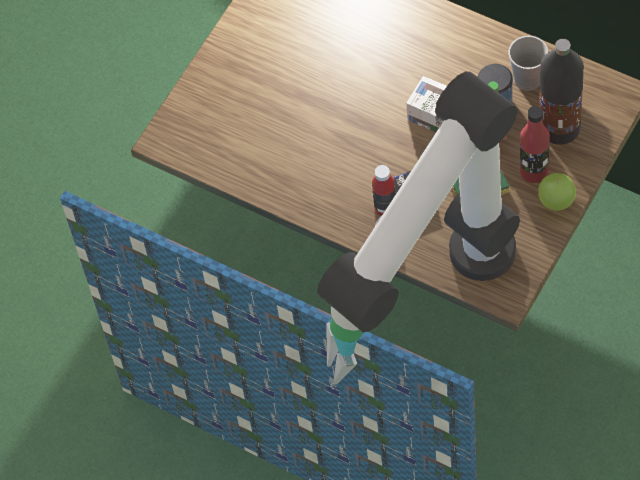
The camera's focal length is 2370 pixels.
Prompt: Please estimate how far pixel [524, 47] lies from the bottle seen at [382, 189]. Report lengths in meters.
Response: Around 0.47 meters

Prompt: Guess how far the cup seen at [527, 61] is from the lens. Report lengths in meters.
Response: Around 5.07 meters

Prompt: Which is further into the scene, pixel [412, 377] or pixel [177, 181]?
Response: Pixel [177, 181]

Prompt: Of pixel [366, 271] and pixel [538, 450], which is a longer way from the camera?
Response: Pixel [538, 450]

Prompt: Roughly how far is the cup seen at [527, 61] from pixel [537, 476] in the actual scene in meters?
Response: Around 1.01 meters

Prompt: Work out how far pixel [528, 227] is from the camera's viewpoint. Report lengths in meters.
Response: Around 4.90 meters

Prompt: Compute the depth of the bottle seen at [382, 189] in camera coordinates. Report lengths in meters.
Response: Around 4.85 meters

